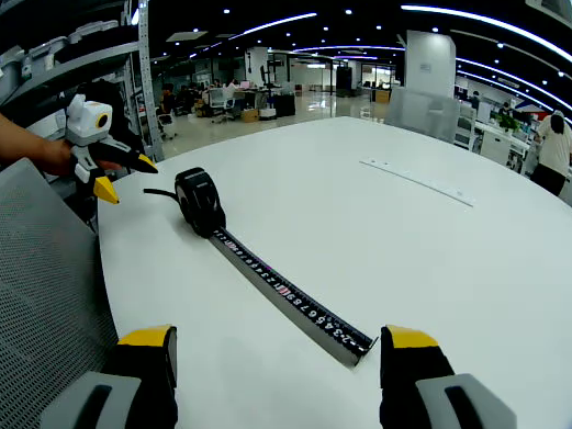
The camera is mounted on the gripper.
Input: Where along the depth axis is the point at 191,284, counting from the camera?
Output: ~24.2 centimetres.
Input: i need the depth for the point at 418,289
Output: ~22.8 centimetres.
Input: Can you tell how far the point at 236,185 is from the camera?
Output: ~45.4 centimetres.
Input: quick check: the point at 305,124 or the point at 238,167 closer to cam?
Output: The point at 238,167.
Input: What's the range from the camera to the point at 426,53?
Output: ~349.4 centimetres.
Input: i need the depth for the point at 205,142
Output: ~352.6 centimetres.
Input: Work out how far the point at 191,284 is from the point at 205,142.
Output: ~371.8 centimetres.
